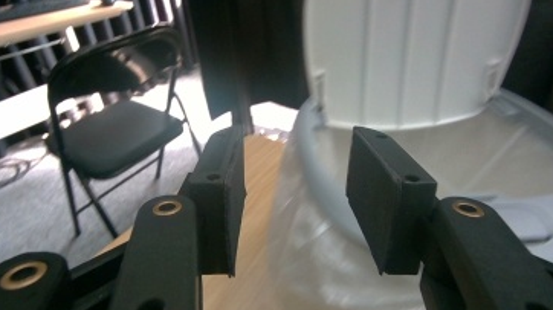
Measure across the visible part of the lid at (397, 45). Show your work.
Real size ≈ 16.9 cm
Edges: (304, 45), (515, 45)
Apparent size = 515 − 304 = 211 px
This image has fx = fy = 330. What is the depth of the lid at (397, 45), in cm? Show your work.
Distance from the camera = focal length × real size / apparent size = 330 × 16.9 / 211 = 26.4 cm
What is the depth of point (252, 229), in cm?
49.7
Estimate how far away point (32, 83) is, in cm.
173.8
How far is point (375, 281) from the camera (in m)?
0.171
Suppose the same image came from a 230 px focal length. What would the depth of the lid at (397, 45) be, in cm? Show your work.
Distance from the camera = focal length × real size / apparent size = 230 × 16.9 / 211 = 18.4 cm
